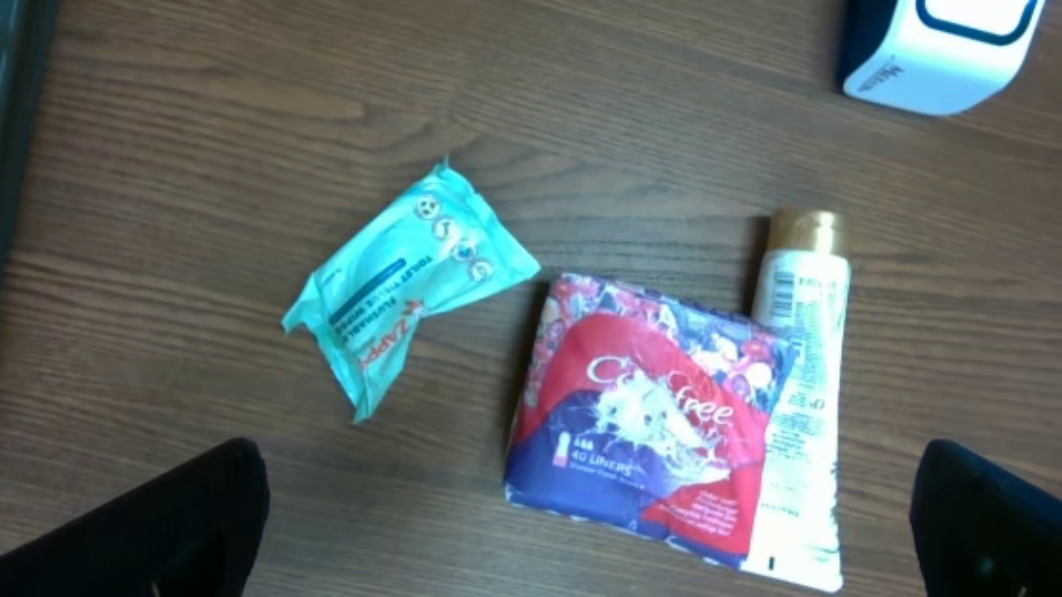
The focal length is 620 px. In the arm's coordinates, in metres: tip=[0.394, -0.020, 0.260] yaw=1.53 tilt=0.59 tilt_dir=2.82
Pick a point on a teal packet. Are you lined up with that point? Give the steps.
Teal packet: pixel (434, 255)
Going straight down, the gripper lands at: (489, 363)
Error right in the image ≈ -0.032 m
Error up in the image ≈ 0.059 m
Image right, in the arm's axes = (cos(yaw), sin(yaw)) = (cos(1.53), sin(1.53)) = (0.041, 0.999)
Image up, in the arm's axes = (-sin(yaw), cos(yaw)) = (-0.999, 0.041)
Move = error right × image right + error up × image up = -0.032 × (0.041, 0.999) + 0.059 × (-0.999, 0.041) = (-0.060, -0.030) m
New position = tip + move = (0.394, -0.020) + (-0.060, -0.030) = (0.334, -0.050) m
Length of the move = √((-0.060)² + (-0.030)²) = 0.067 m
Lined up (within 0.02 m)? 0.067 ≥ 0.02, so no
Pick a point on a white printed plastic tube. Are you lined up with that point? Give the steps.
White printed plastic tube: pixel (806, 267)
Going straight down, the gripper lands at: (489, 363)
Error right in the image ≈ 0.169 m
Error up in the image ≈ 0.056 m
Image right, in the arm's axes = (cos(yaw), sin(yaw)) = (cos(1.53), sin(1.53)) = (0.041, 0.999)
Image up, in the arm's axes = (-sin(yaw), cos(yaw)) = (-0.999, 0.041)
Move = error right × image right + error up × image up = 0.169 × (0.041, 0.999) + 0.056 × (-0.999, 0.041) = (-0.049, 0.171) m
New position = tip + move = (0.394, -0.020) + (-0.049, 0.171) = (0.345, 0.151) m
Length of the move = √((-0.049)² + 0.171²) = 0.178 m
Lined up (within 0.02 m)? 0.178 ≥ 0.02, so no
